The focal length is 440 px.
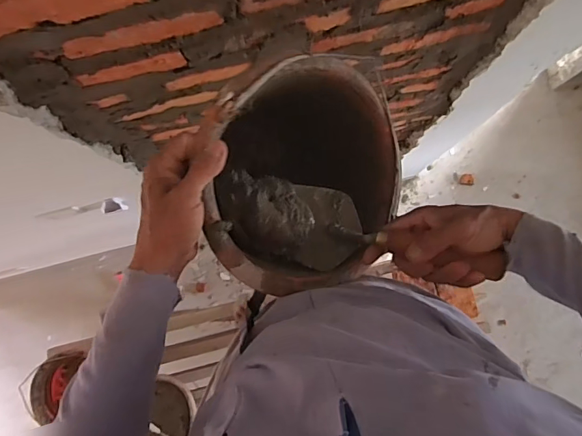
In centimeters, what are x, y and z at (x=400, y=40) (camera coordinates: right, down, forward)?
(17.0, -27.5, 68.2)

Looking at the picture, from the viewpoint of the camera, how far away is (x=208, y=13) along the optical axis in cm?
50.1

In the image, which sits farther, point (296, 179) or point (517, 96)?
point (517, 96)

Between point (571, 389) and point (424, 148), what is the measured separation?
1175 mm

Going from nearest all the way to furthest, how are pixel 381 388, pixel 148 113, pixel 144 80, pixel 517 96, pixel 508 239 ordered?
pixel 381 388 < pixel 508 239 < pixel 144 80 < pixel 148 113 < pixel 517 96

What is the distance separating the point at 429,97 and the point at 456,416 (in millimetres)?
877

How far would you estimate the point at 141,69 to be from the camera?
0.576 metres

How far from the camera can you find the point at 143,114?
71.3cm

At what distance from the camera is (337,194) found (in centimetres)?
50.7

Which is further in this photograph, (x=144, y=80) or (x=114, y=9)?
(x=144, y=80)

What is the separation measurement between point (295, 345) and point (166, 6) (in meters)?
0.370

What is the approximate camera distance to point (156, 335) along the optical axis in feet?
1.265

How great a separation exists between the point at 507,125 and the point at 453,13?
163.9 cm

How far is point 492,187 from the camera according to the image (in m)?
2.169

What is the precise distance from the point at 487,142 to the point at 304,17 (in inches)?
72.14

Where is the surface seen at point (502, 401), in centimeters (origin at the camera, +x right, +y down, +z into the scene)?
(12.1, 10.5, 25.2)

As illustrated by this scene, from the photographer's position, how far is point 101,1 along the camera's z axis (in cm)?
44.0

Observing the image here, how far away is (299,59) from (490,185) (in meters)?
1.990

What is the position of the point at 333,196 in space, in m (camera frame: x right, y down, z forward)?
(0.049, -0.024, 0.507)

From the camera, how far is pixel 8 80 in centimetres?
52.2

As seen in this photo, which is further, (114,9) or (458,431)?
(114,9)

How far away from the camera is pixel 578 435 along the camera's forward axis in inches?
9.08

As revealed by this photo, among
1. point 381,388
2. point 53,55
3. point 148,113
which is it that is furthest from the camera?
point 148,113
